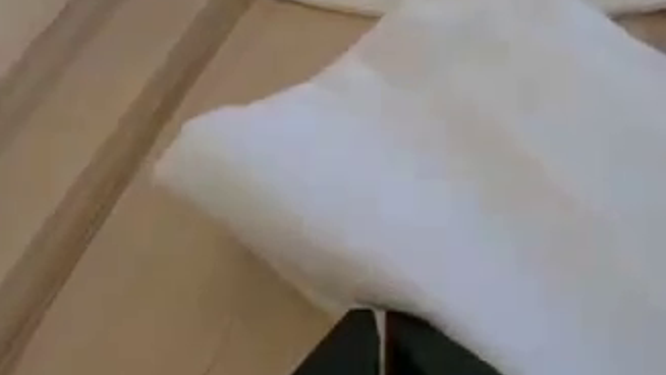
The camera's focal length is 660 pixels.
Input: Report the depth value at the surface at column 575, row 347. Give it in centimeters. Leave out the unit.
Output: 12
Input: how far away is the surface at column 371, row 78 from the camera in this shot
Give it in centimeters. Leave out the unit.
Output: 14
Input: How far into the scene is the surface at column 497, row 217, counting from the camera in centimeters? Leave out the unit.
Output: 13
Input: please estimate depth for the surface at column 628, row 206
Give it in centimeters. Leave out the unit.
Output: 13
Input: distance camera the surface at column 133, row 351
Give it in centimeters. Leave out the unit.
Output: 15
